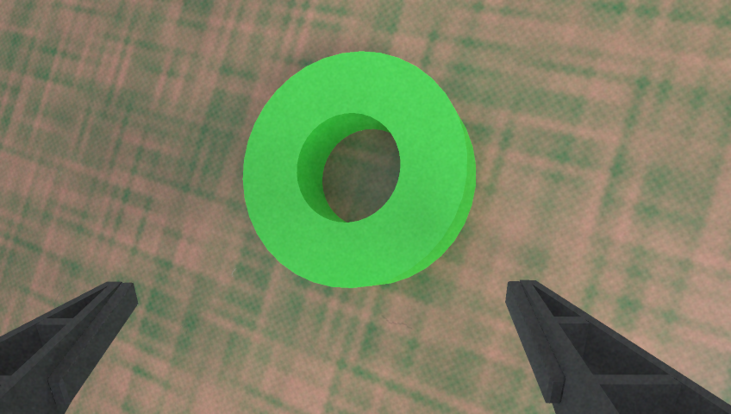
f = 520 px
What's the distance from my viewpoint to the spot at (473, 264)?
=> The spot at (473, 264) sits 154 mm from the camera.
Estimate the distance from the camera to the spot at (168, 373).
=> The camera's distance to the spot at (168, 373) comes out to 184 mm.
Depth comparison between the spot at (271, 72) and the spot at (291, 116): which is farther?
=> Comparing the spot at (271, 72) with the spot at (291, 116), the object at greater depth is the spot at (271, 72).
The spot at (448, 88) to the spot at (291, 116), how far?
=> The distance of the spot at (448, 88) from the spot at (291, 116) is about 49 mm.
what depth is the spot at (278, 381) at
=> The camera depth at the spot at (278, 381) is 170 mm.
Distance of the spot at (271, 72) relative to the spot at (168, 373)?
=> distance from the spot at (168, 373) to the spot at (271, 72) is roughly 113 mm
What's the z-distance of the spot at (221, 201) from the camera?
=> The spot at (221, 201) is at a depth of 185 mm.
Please give distance of the spot at (473, 264) from the spot at (278, 381).
=> Going straight from the spot at (473, 264) to the spot at (278, 381) covers 74 mm.
